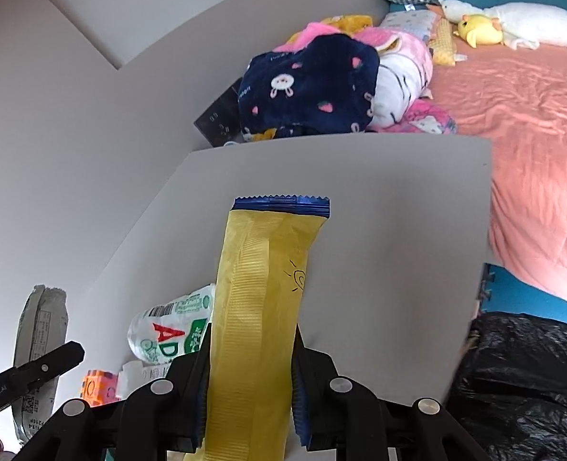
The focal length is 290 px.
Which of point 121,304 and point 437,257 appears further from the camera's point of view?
point 121,304

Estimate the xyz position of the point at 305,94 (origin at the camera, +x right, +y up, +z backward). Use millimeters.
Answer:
(41, 222, -443)

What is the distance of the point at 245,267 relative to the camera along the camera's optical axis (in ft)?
0.32

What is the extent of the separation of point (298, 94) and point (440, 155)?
0.29 meters

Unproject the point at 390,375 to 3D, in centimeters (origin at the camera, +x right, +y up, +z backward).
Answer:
(6.6, -8.5, -15.3)

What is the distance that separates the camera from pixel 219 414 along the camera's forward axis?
0.251 feet

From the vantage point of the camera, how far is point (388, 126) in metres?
0.54

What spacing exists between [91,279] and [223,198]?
0.28 m

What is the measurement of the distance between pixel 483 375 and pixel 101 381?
0.39 metres

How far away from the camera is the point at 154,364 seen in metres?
0.21

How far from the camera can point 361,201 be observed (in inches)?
9.85

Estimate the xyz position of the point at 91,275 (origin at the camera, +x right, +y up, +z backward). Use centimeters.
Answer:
(-32.2, -7.1, -41.2)

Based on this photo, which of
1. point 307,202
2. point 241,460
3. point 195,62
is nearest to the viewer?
point 241,460

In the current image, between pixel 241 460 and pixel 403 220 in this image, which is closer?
pixel 241 460

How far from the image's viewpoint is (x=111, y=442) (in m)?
0.05

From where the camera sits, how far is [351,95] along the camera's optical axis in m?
0.42

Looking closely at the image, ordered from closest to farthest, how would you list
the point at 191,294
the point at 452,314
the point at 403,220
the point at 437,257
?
the point at 452,314 < the point at 437,257 < the point at 403,220 < the point at 191,294

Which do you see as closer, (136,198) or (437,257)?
(437,257)

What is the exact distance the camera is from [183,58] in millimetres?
484

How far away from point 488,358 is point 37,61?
0.71m

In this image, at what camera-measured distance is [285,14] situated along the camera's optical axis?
2.216ft

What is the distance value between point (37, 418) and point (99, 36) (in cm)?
54.9

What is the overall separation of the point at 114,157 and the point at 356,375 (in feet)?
1.54
